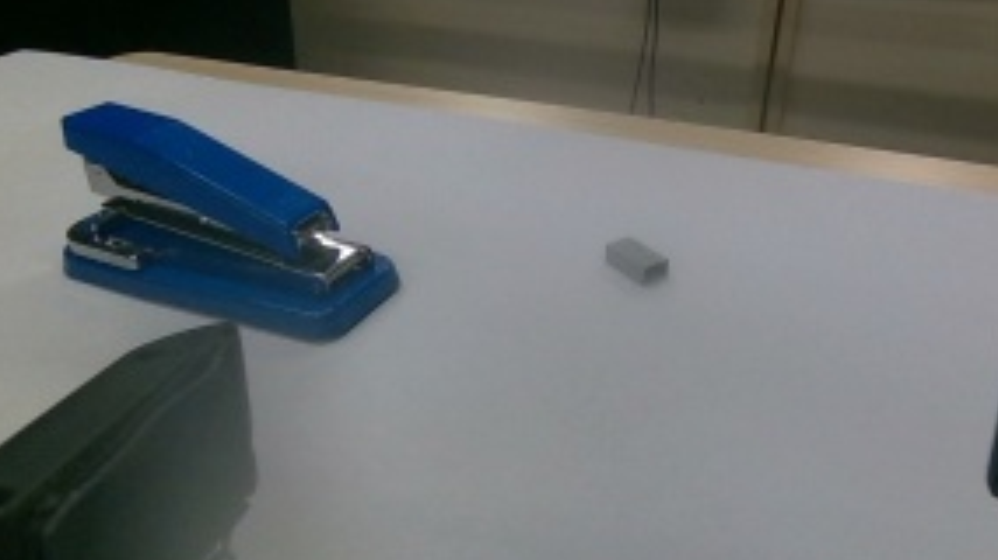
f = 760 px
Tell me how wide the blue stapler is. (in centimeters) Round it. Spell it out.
six centimetres
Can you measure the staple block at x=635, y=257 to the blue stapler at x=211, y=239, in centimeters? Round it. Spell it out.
sixteen centimetres
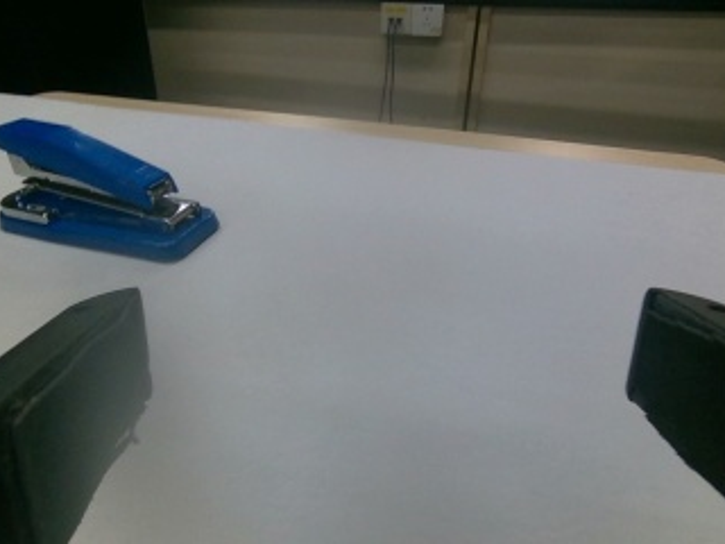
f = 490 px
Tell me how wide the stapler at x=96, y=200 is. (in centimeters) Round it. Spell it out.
six centimetres
